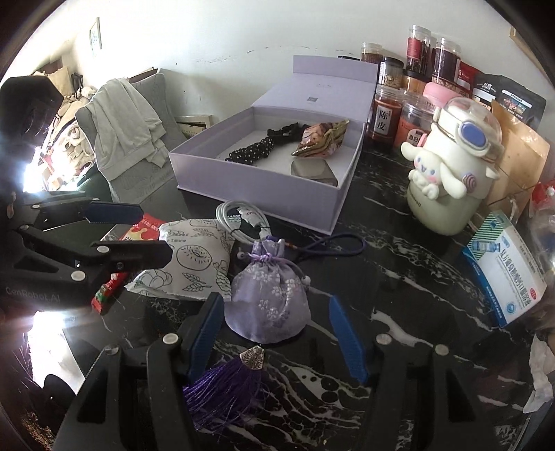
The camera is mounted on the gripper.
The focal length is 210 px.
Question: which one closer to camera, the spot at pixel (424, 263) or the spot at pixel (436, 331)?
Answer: the spot at pixel (436, 331)

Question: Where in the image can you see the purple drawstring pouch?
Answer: (267, 295)

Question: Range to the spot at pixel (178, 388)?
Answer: 5.0 cm

